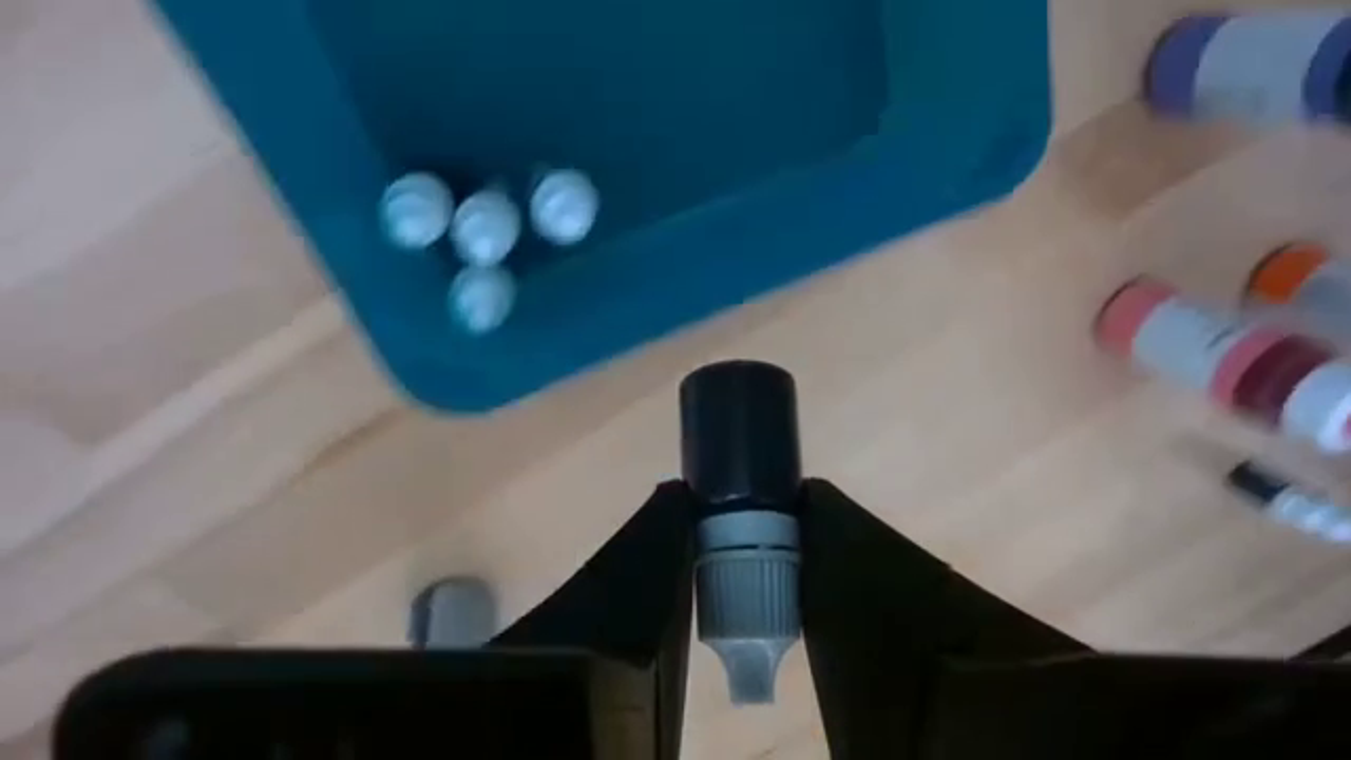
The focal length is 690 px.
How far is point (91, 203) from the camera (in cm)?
19.4
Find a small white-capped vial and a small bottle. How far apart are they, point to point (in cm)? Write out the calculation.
Small white-capped vial: pixel (414, 201), depth ≈ 17.5 cm
Small bottle: pixel (1269, 372), depth ≈ 24.0 cm
Gap across the image ≈ 28.1 cm
Depth gap = 24.0 − 17.5 = 6.5 cm
Total distance = √(gap across the image² + depth gap²) = √(28.1² + 6.5²) = 28.8 cm
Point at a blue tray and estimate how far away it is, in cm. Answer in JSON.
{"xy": [786, 127], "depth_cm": 23.2}
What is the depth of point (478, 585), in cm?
28.6
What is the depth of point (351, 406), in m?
0.240
